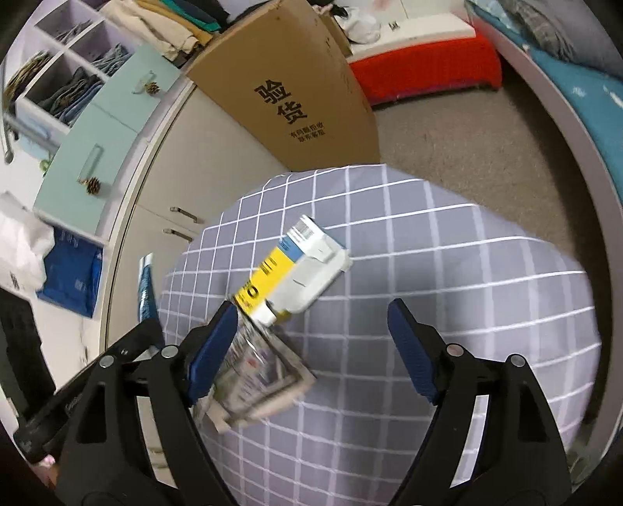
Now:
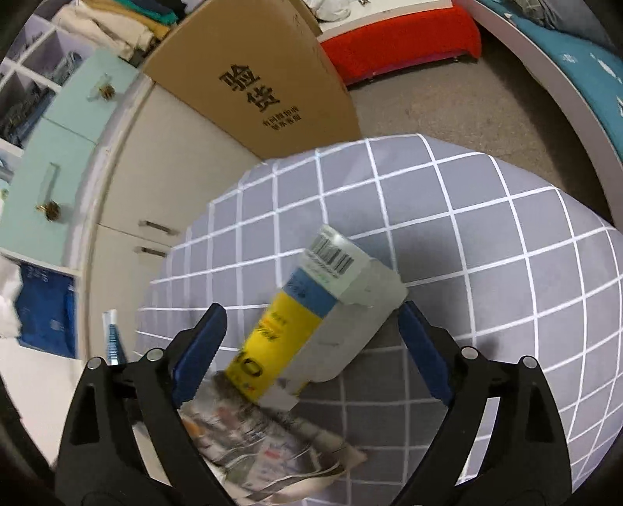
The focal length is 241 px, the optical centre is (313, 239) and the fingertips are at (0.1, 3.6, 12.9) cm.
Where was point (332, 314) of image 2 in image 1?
[301, 262]
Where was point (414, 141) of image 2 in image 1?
[377, 170]
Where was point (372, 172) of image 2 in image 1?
[345, 188]
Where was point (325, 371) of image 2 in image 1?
[296, 304]
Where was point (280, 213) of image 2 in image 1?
[286, 210]
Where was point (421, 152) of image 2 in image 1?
[378, 178]
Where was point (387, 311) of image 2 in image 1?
[335, 268]
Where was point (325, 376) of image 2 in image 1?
[296, 308]
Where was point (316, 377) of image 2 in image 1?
[290, 308]
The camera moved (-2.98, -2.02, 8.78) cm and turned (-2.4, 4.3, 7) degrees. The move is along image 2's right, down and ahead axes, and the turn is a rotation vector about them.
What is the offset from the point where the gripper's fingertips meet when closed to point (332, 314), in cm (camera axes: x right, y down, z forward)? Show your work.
Match in image 1: (301, 262)
Lens distortion: small
With the camera's turn undone = (301, 262) rotated by (2.4, -4.3, -7) degrees = (285, 254)
Shift in y = 254 - 314 = -60 px
Pixels from centre = 254 - 239 = 15 px
Depth = (focal length * move down - pixels from centre * move ahead) / shift = (241 * (-2.02) - 15 * 8.78) / (-60) = (-486.82 - 131.7) / (-60) = -618.52 / (-60) = 10.3 cm
Right of the camera = (x - centre x) * depth / focal length = (332 - 313) * 10.3 / 241 = 0.8 cm
Down from the camera = (y - centre y) * depth / focal length = (314 - 239) * 10.3 / 241 = 3.2 cm
From the fingertips = (right, down, depth) - fingertips = (0.8, 3.2, 10.3) - (0.1, 3.6, 12.9) = (0.7, -0.4, -2.6) cm
Between the fingers? maybe
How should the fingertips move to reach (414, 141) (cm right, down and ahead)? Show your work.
Match in image 1: (377, 170)
Lens distortion: too large to triangulate
Depth ≈ 13.7 cm
Right of the camera ≈ 6.6 cm
Down from the camera ≈ -6.4 cm
From the fingertips = (right, down, depth) - fingertips = (6.6, -6.4, 13.7) - (0.1, 3.6, 12.9) = (6.5, -10.0, 0.8) cm
Between the fingers? no
